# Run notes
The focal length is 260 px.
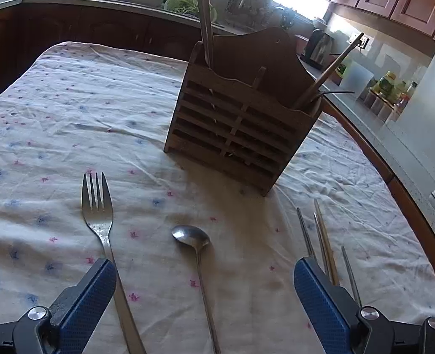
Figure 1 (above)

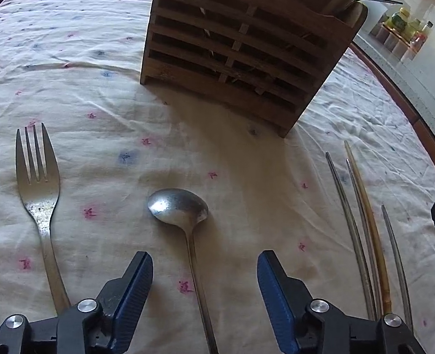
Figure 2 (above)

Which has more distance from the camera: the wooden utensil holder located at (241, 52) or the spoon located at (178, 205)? the wooden utensil holder
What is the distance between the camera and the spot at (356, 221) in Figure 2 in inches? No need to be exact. 8 in
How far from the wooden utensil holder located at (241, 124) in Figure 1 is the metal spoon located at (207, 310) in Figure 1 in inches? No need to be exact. 7 in
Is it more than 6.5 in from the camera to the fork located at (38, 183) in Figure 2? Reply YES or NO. NO
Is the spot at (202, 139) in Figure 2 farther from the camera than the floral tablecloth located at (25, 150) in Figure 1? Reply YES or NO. NO
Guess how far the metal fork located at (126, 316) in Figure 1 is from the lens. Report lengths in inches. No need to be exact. 6 in
